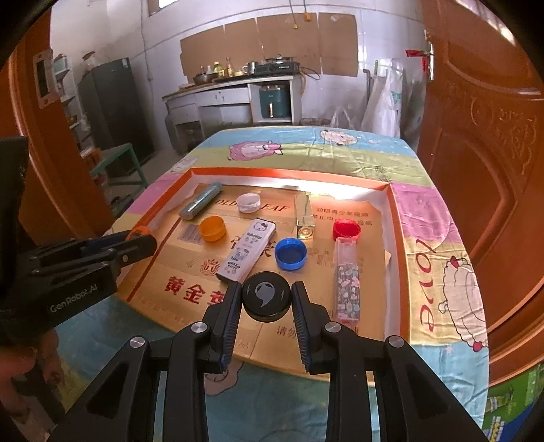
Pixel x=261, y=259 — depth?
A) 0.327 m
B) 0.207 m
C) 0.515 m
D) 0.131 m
B) 0.207 m
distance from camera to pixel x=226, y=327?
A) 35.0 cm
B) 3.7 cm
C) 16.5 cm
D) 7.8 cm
D) 7.8 cm
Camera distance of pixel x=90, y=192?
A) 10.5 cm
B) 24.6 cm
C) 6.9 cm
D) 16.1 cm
B) 24.6 cm
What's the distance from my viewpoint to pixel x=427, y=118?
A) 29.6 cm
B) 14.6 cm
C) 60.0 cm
C) 60.0 cm
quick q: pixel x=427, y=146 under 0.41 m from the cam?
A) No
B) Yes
A) No
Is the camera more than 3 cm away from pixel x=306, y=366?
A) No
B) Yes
B) Yes
